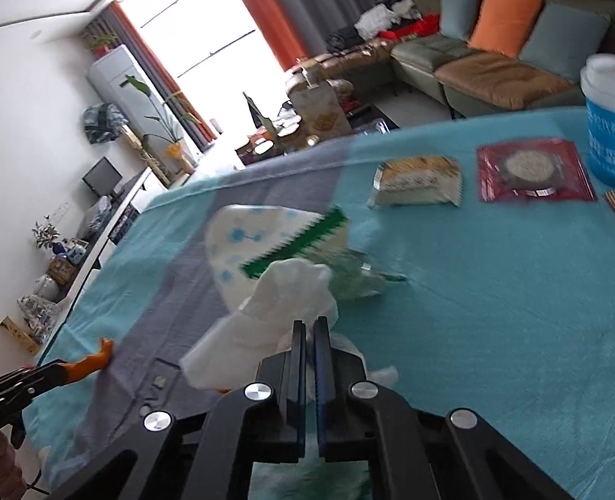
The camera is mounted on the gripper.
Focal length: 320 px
Q1. Is a yellow snack packet visible?
A1. Yep.

Q2. Camera distance of the spot at pixel 128,94? Tell me briefly.
A2. Roughly 248.4cm from the viewpoint.

Q3. Find a crumpled white tissue and give the pixel.
A3. 276,313

Q4. Locate a red packet and estimate the distance from the camera (centimeters).
A4. 533,170, 15.9cm

Q5. is the spot at pixel 78,211 further away than 500cm from cam
A5. Nope.

